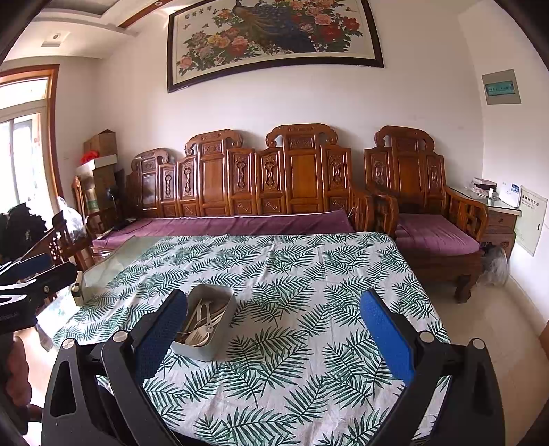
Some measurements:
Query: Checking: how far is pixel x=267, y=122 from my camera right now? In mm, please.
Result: It's 1510 millimetres away.
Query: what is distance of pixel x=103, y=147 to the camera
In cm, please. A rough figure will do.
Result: 160 centimetres or so.
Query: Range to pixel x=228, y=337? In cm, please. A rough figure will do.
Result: About 44 centimetres from the camera.
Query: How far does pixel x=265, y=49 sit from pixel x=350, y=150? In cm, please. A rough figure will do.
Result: Looks like 105 centimetres.
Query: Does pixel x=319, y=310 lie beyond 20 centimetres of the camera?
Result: Yes
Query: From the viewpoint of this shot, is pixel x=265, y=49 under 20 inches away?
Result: No
